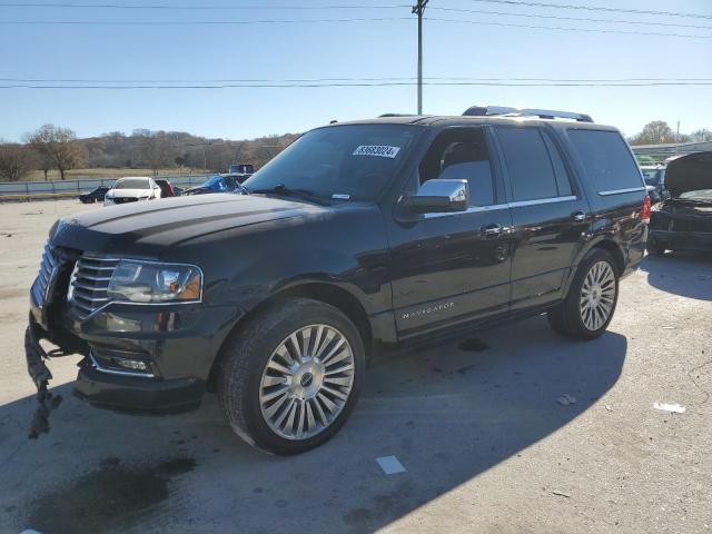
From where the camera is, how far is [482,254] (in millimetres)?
4055

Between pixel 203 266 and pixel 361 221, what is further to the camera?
pixel 361 221

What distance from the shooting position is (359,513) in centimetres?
276

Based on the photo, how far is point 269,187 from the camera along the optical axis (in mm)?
4164

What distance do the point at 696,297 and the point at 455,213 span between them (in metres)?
4.97

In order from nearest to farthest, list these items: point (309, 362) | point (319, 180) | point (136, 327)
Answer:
1. point (136, 327)
2. point (309, 362)
3. point (319, 180)

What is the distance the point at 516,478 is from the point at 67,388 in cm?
318

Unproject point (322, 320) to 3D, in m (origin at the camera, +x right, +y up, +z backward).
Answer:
(-0.19, -0.31, -3.21)

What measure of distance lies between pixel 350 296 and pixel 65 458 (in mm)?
1868

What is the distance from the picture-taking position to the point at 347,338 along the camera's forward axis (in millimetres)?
3391

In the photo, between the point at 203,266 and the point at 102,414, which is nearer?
the point at 203,266

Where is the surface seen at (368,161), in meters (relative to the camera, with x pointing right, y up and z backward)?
(0.09, 0.72, -3.90)

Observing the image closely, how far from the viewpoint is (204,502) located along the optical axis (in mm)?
2840

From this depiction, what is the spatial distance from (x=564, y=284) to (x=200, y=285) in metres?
3.38

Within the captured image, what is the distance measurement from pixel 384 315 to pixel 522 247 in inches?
57.4

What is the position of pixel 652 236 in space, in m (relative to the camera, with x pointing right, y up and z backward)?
(5.26, 0.54, -10.07)

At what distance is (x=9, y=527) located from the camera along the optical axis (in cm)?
262

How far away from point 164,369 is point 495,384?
2.60 m

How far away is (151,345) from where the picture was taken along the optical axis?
2.74 m

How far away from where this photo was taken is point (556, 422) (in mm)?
3752

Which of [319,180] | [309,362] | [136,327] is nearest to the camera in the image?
[136,327]

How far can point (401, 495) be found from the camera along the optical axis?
2.91 meters

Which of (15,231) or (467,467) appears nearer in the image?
(467,467)
